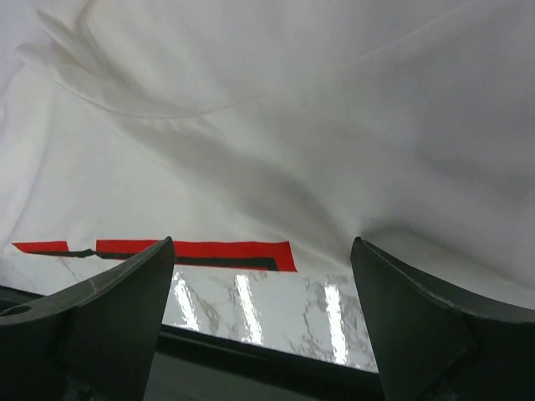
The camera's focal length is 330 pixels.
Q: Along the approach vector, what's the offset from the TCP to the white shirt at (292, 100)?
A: Approx. 0.045 m
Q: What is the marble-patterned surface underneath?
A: The white fabric
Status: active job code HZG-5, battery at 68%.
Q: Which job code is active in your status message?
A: The active job code is HZG-5.
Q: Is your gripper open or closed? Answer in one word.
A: Open
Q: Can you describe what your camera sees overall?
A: A large piece of white fabric with soft folds and a visible seam fills most of the view, with a red and black strip near its lower edge. Below it is a glossy white surface with grey marbling and bright reflections, bordered by a dark edge. Two dark gripper fingers reach in from the bottom of the view.
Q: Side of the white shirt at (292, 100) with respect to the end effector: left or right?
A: Right
